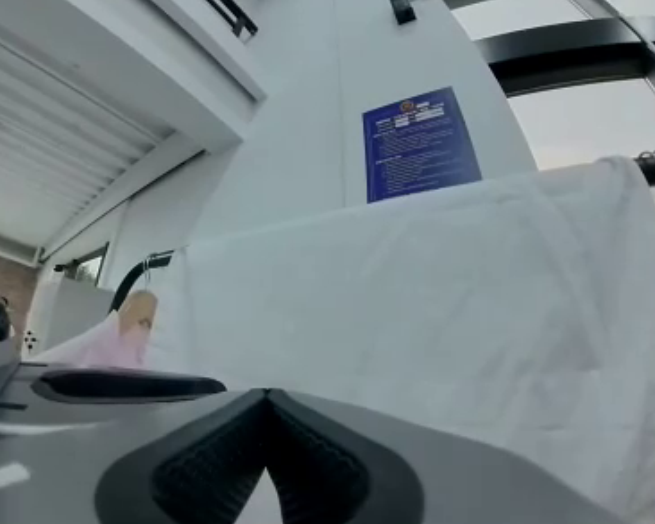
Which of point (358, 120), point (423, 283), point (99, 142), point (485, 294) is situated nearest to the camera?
point (485, 294)

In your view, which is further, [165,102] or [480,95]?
[165,102]

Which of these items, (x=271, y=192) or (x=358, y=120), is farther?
(x=271, y=192)

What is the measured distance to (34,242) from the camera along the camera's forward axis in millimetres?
3151

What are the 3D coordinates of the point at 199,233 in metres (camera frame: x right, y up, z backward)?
(-0.569, 0.130, -1.115)

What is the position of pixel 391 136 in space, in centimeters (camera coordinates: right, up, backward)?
(19.8, 37.2, -77.5)

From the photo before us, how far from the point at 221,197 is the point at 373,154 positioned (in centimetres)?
69.6

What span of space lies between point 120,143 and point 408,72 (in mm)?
1836

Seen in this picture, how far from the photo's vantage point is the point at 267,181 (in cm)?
99.1

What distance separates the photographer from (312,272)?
0.800 feet

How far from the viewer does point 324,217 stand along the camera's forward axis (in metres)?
0.257

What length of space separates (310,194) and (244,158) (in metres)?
0.479

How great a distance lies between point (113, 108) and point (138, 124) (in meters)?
0.188

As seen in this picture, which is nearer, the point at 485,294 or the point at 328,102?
the point at 485,294

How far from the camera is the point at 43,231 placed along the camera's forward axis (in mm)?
2750

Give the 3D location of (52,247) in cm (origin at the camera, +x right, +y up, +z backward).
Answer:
(-442.7, 23.0, -303.6)

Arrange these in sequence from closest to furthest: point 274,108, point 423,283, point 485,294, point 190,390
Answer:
point 190,390
point 485,294
point 423,283
point 274,108

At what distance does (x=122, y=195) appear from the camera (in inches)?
67.70

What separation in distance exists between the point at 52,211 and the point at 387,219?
13.017 ft

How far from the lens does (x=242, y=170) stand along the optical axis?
43.38 inches

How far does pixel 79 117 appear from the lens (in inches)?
45.42

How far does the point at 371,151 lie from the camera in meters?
0.793

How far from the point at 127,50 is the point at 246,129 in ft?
2.080
